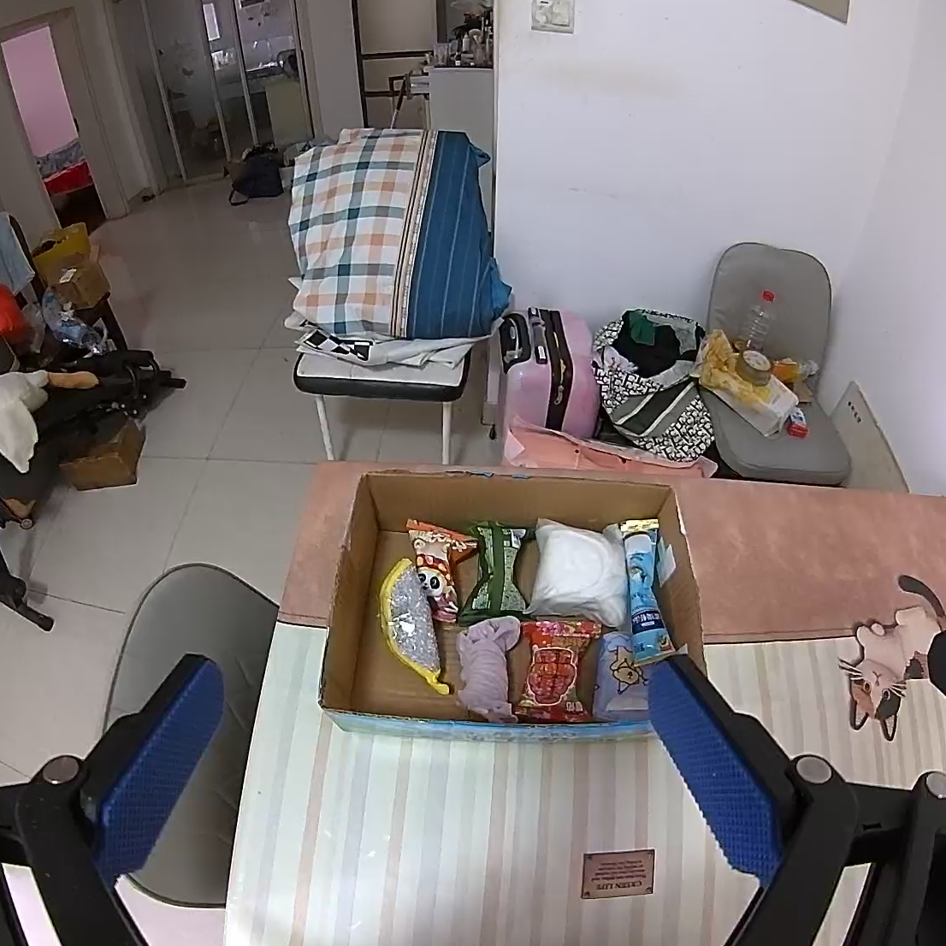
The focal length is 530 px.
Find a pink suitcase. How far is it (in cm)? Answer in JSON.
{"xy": [545, 345], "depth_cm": 117.8}
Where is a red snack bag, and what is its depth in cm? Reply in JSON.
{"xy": [558, 646], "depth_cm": 49.3}
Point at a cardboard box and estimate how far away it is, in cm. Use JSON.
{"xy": [112, 464], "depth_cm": 156.6}
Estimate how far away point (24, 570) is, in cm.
142.5
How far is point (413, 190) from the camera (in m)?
1.089
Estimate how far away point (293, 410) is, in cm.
178.7
